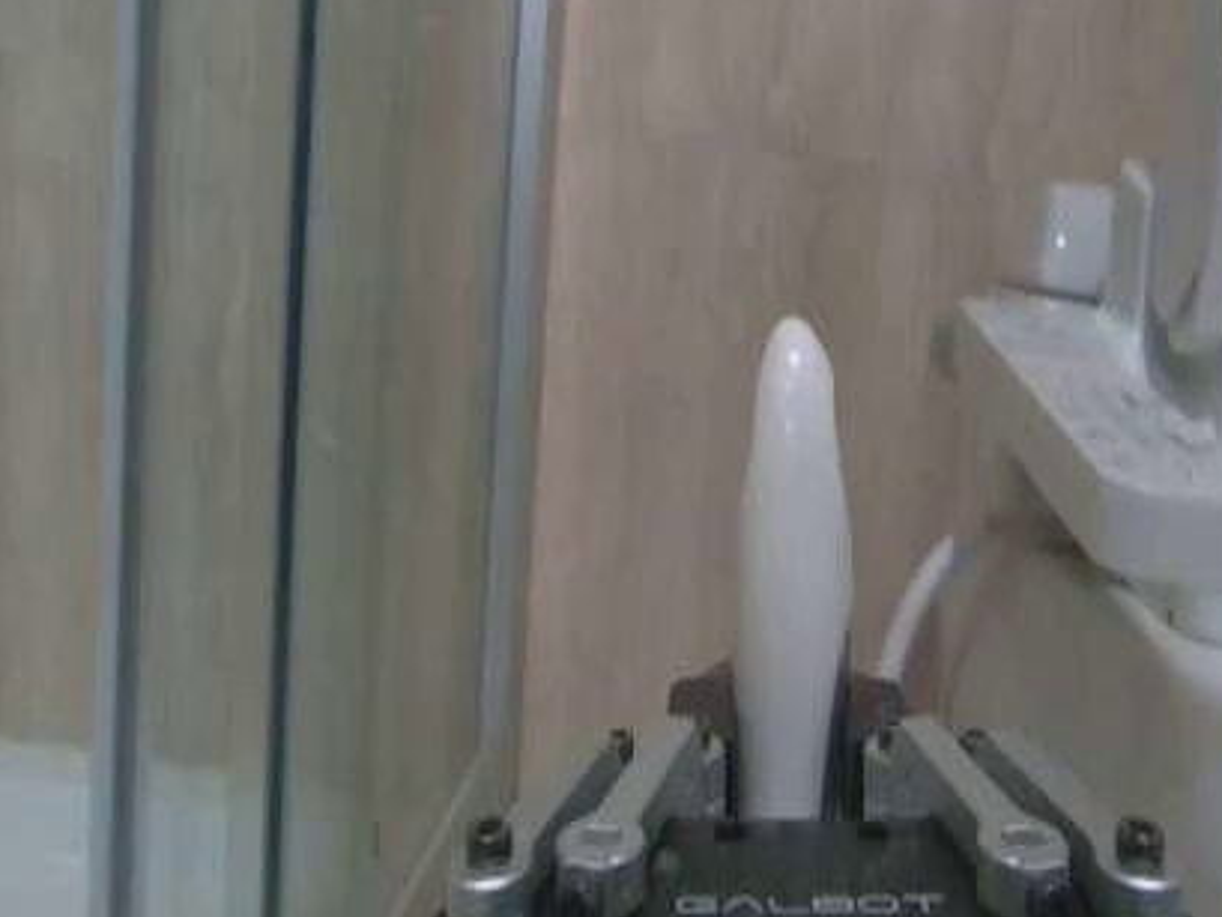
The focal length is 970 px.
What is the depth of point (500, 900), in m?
0.121
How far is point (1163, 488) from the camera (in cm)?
33.0
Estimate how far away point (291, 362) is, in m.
0.451
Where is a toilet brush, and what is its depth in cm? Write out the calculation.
Pixel: (790, 542)
Edges: (740, 568), (851, 570)
Apparent size = √((851 - 740)² + (570 - 568)²) = 111 px
Physical size ≈ 2.1 cm
Distance from the camera = focal length · physical size / apparent size = 970 · 2.1 / 111 = 18.4 cm
